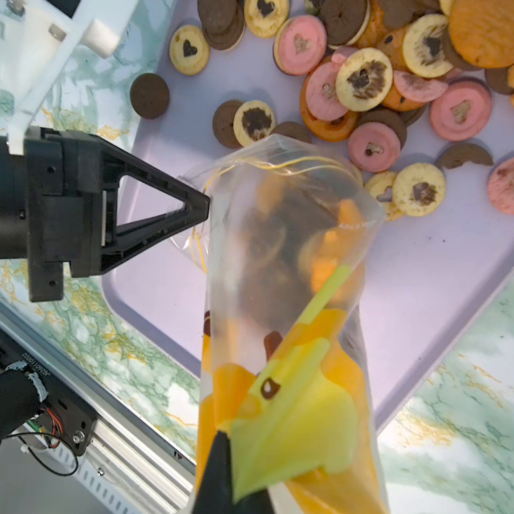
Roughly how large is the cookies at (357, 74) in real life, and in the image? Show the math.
Actual size ≈ 3.1 cm
Edge pixels: (344, 61), (383, 99)
Size in pixels = √((383 − 344)² + (99 − 61)²) = 54 px
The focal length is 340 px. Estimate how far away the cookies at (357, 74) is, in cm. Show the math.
Depth = focal length × actual size / size in pixels = 340 × 3.1 / 54 = 19.5 cm
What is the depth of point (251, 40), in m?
0.236
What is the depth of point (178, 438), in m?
0.354
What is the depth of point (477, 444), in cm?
23.6
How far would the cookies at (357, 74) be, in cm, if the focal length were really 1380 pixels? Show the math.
Depth = focal length × actual size / size in pixels = 1380 × 3.1 / 54 = 79.2 cm
